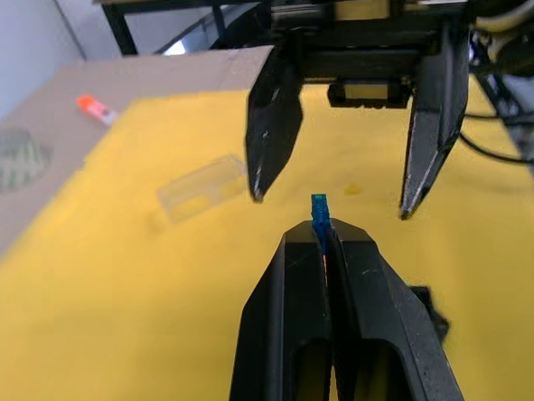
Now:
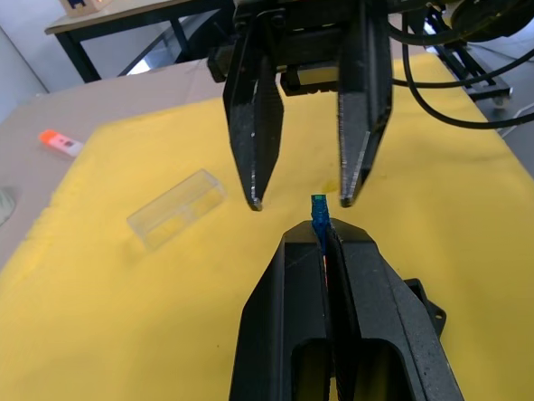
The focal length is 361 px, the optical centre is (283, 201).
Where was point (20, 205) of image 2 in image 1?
[52, 163]
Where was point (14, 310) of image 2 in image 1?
[40, 261]
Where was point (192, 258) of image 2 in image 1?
[213, 237]
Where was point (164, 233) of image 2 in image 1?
[189, 210]
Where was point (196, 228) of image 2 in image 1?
[220, 210]
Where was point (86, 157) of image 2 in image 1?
[120, 128]
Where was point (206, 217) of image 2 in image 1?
[230, 201]
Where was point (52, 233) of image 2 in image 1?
[82, 195]
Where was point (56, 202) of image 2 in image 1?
[88, 165]
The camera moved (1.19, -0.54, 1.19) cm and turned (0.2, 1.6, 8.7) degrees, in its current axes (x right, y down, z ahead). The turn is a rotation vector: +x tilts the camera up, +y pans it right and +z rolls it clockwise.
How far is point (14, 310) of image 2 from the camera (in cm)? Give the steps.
Match in image 1: (40, 261)
Lens distortion: small
With the camera's turn undone = (40, 261) rotated by (-0.2, -1.6, -8.7) degrees = (37, 301)
Disparity in x = 37 - 14 = 23 px
Pixels from centre = 37 - 283 = -246 px
Depth = (focal length * move right - pixels from centre * move ahead) / disparity = (361 * 1.19 - (-246) * 1.19) / 23 = (429.59 - (-292.74)) / 23 = 722.33 / 23 = 31.4 cm
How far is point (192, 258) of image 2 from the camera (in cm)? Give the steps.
Match in image 1: (213, 237)
Lens distortion: small
With the camera's turn undone = (213, 237) rotated by (-0.2, -1.6, -8.7) degrees = (209, 249)
Disparity in x = 209 - 192 = 17 px
Pixels from centre = 209 - 283 = -74 px
Depth = (focal length * move right - pixels from centre * move ahead) / disparity = (361 * 1.19 - (-74) * 1.19) / 17 = (429.59 - (-88.06)) / 17 = 517.65 / 17 = 30.4 cm
